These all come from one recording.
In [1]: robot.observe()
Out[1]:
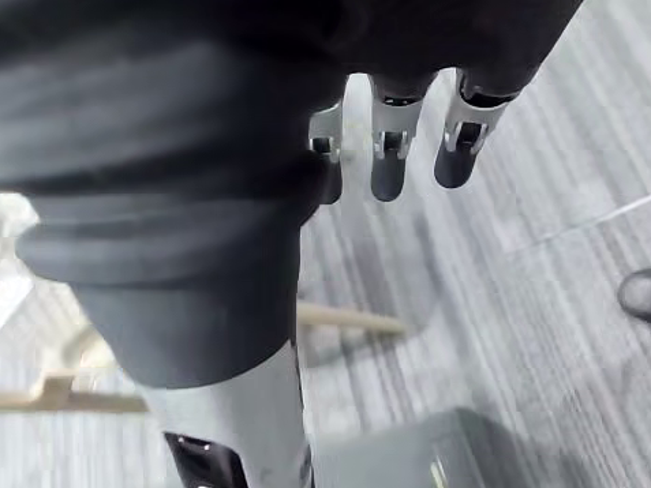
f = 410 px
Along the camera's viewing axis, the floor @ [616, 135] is 56.3 cm out.
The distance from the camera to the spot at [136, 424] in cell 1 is 108.6 cm.
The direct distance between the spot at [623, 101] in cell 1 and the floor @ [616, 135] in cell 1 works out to 4.8 cm.
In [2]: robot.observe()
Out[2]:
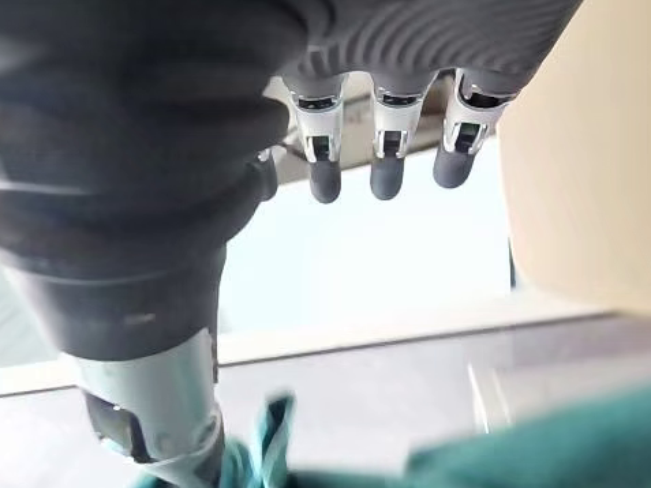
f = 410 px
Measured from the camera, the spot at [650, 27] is 32.7 cm away.
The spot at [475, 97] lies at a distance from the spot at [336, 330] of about 63.4 cm.
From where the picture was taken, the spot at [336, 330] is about 72.6 cm away.
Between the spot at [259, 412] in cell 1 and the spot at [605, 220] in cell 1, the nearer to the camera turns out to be the spot at [259, 412] in cell 1.
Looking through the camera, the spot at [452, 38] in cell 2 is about 7.6 cm away.
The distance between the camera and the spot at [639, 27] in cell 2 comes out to 32.9 cm.
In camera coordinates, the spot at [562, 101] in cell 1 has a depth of 61.1 cm.
